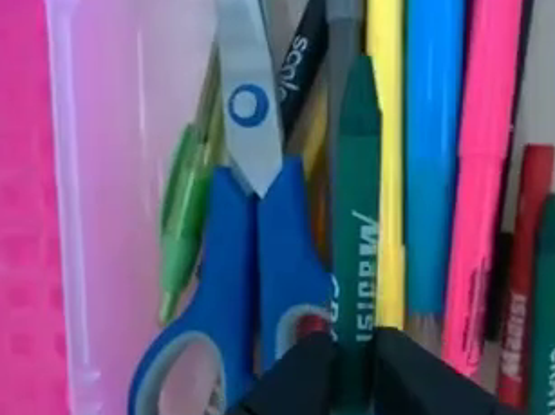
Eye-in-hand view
What's the distance to the surface at (226, 340) from the camera position? I need it in cm. Roughly is fine.
16 cm
what is distance between the surface at (384, 26) and the surface at (13, 121)
I need it in cm. Roughly is fine.
13 cm
Guess how far the surface at (2, 350) is from the lens. I need it in cm. Roughly is fine.
20 cm
What distance separates the surface at (85, 172) from the camera? I need it in cm. Roughly is fine.
16 cm
Find the depth of the surface at (384, 26). I need it in cm. Roughly is fine.
14 cm
